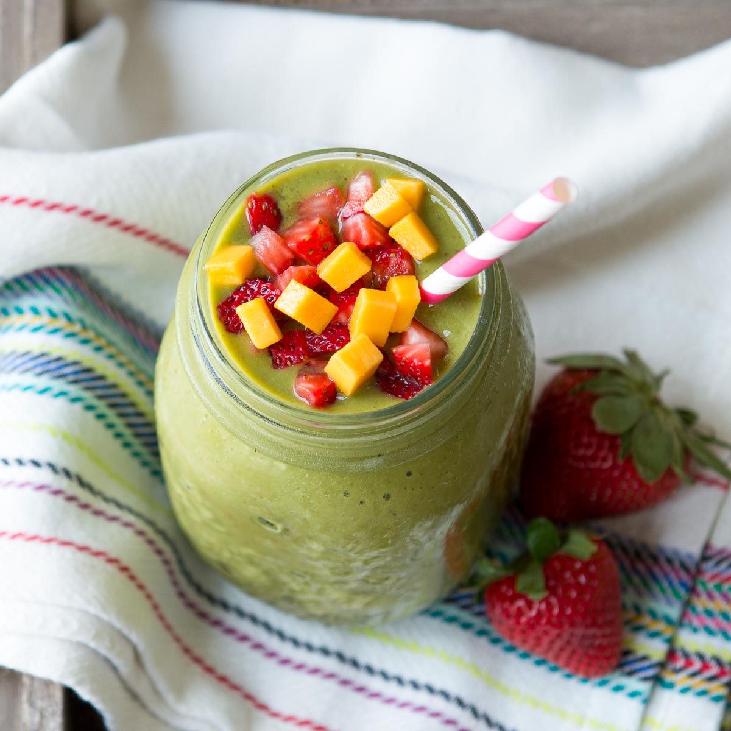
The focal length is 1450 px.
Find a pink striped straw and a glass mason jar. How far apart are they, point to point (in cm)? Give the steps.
Pink striped straw: at (498, 240), depth ≈ 30.3 cm
Glass mason jar: at (341, 468), depth ≈ 33.2 cm
Gap in the image plane ≈ 6.0 cm
Depth gap = 33.2 − 30.3 = 2.9 cm
Straight-line distance = √(gap in the image plane² + depth gap²) = √(6.0² + 2.9²) = 6.7 cm
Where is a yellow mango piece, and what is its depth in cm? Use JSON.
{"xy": [306, 306], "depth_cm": 32.2}
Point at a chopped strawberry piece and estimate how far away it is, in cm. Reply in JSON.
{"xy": [242, 297], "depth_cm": 33.3}
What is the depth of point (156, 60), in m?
0.476
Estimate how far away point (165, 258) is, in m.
0.430
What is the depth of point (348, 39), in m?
0.473
